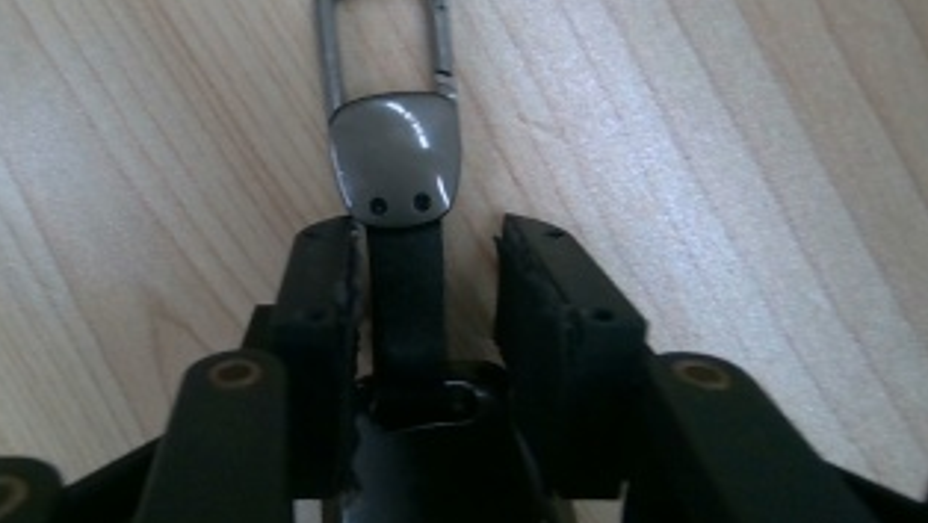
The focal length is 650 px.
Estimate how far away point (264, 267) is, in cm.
11.3
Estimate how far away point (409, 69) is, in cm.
10.8
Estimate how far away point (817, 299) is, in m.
0.106
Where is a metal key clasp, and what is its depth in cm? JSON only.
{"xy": [394, 137], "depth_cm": 8.7}
